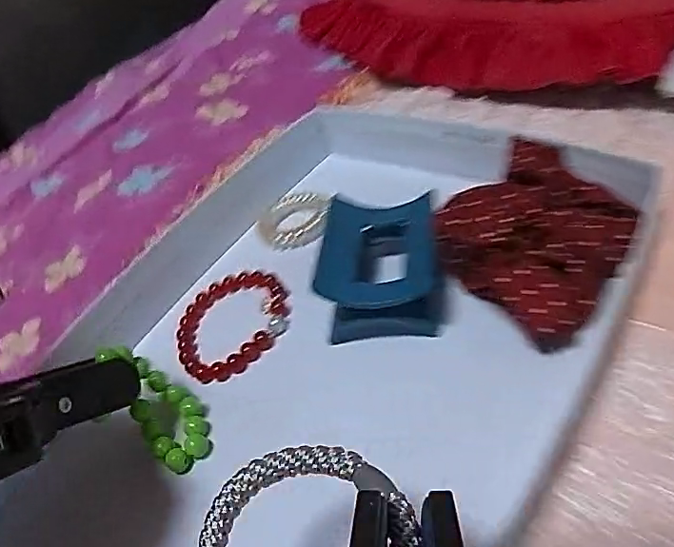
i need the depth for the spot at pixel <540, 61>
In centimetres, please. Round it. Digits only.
34
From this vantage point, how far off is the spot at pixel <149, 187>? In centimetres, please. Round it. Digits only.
42
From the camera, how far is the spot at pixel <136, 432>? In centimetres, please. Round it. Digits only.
24
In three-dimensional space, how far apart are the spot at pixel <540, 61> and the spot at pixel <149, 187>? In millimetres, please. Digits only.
285
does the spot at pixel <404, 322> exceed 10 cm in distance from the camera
yes
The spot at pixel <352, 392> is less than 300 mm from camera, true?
yes
